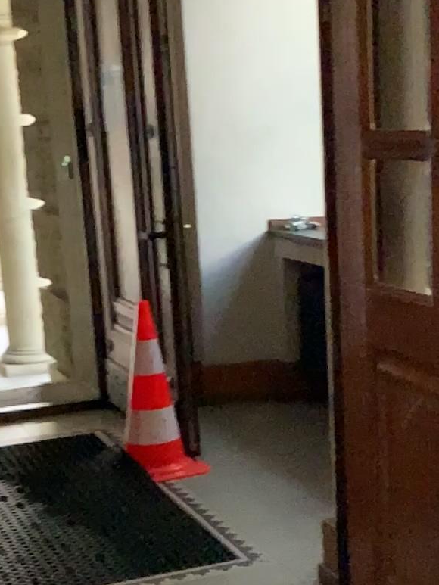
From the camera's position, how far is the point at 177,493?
4.91 metres

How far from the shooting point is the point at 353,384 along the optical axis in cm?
322

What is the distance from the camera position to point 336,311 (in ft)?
10.9

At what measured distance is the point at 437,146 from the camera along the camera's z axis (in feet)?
9.21
